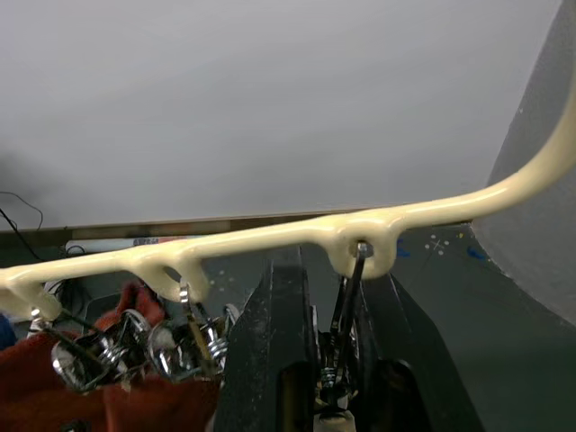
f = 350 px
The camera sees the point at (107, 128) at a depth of 31.9 inches.
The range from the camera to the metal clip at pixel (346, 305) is 2.9 inches.
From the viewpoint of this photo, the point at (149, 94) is 29.8 inches away.
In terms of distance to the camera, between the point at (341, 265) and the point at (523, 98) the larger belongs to the point at (523, 98).
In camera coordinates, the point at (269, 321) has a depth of 2.6 inches.
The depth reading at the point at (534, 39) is 25.6 inches.
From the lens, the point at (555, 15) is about 24.5 inches away.
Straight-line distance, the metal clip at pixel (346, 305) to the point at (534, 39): 31.8 inches.
